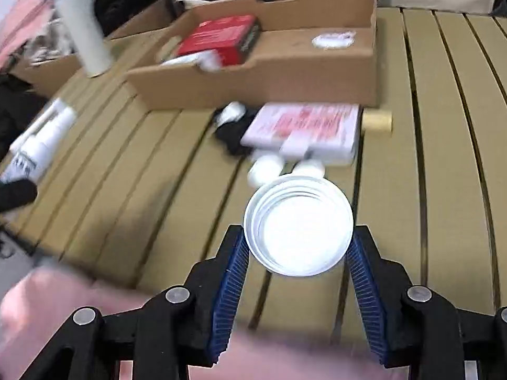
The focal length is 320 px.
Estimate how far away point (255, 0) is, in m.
0.48
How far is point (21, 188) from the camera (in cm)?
14.8
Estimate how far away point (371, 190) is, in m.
0.27
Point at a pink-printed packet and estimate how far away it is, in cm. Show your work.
Location: (307, 128)
Endpoints: (251, 124), (356, 137)
Apparent size = √((356 - 251)² + (137 - 124)²) = 106 px
Actual size ≈ 10.7 cm
Depth = focal length · actual size / apparent size = 320 · 10.7 / 106 = 32.3 cm
